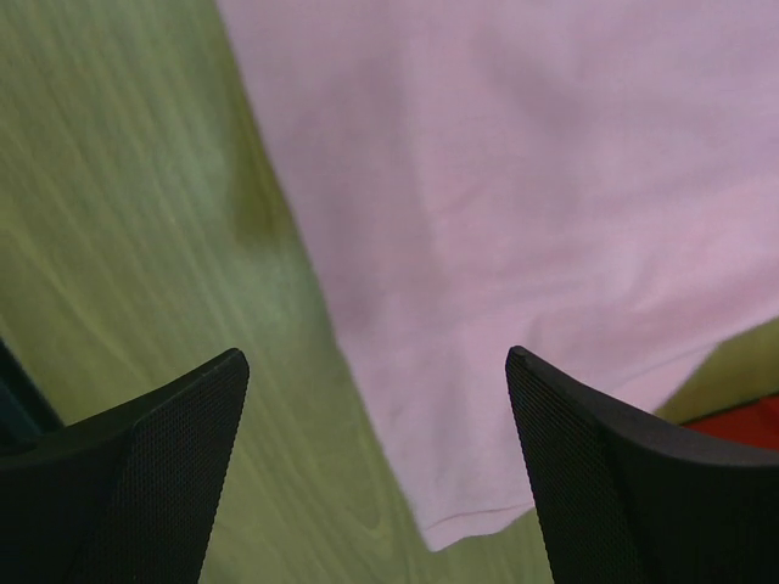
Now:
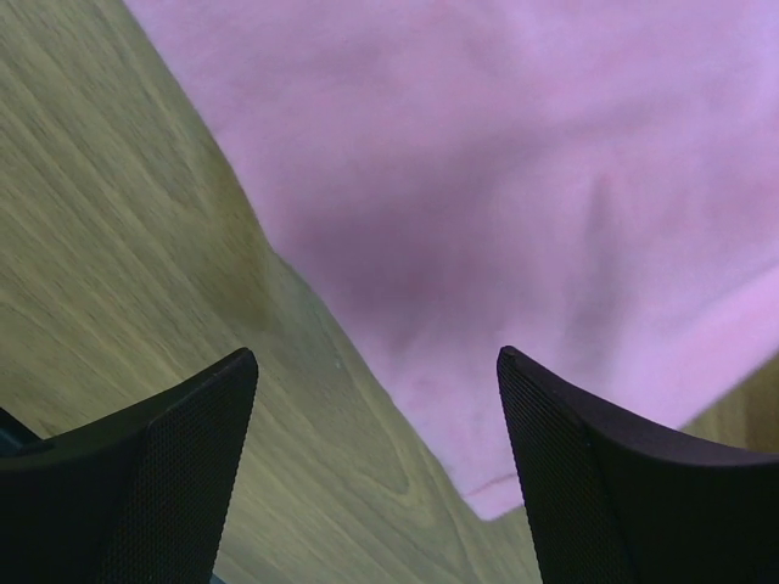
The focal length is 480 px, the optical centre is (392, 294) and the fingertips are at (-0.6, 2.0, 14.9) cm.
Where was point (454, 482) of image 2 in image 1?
[416, 518]
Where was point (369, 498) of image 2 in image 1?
[346, 531]
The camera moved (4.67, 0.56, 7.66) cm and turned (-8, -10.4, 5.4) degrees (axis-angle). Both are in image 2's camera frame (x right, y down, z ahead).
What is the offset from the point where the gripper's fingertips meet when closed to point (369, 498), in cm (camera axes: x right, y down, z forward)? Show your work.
Same point in image 1: (346, 531)
Lens distortion: small
With the camera's turn undone = (346, 531) rotated by (8, 10.4, -5.4) degrees = (452, 452)
Disparity in x = 452 - 369 = 83 px
Pixels from centre = 452 - 392 = 60 px
Depth = (focal length * move right - pixels from centre * move ahead) / disparity = (480 * 4.67 - 60 * 7.66) / 83 = (2241.6 - 459.6) / 83 = 1782 / 83 = 21.5 cm
Right of the camera = (x - centre x) * depth / focal length = (369 - 392) * 21.5 / 480 = -1.0 cm
Down from the camera = (y - centre y) * depth / focal length = (498 - 294) * 21.5 / 480 = 9.1 cm
From the fingertips = (right, down, depth) - fingertips = (-1.0, 9.1, 21.5) - (-0.6, 2.0, 14.9) = (-0.4, 7.1, 6.6) cm
Between the fingers? no
